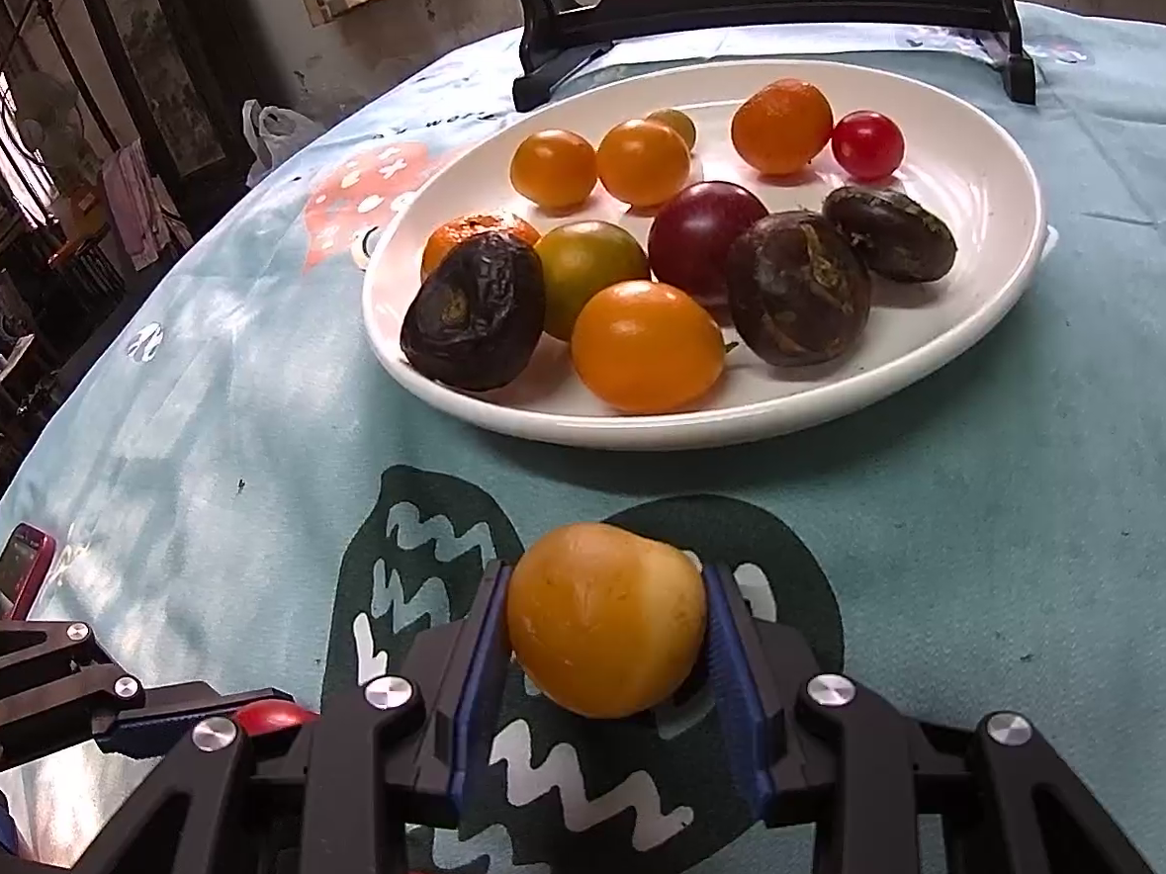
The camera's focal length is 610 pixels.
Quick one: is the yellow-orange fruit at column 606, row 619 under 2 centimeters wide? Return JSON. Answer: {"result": false}
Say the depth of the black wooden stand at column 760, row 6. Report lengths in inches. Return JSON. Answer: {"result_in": 13.7}
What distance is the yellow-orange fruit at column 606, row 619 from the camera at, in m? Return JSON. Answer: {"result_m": 0.101}
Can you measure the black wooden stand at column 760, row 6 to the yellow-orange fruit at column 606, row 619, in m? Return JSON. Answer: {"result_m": 0.424}
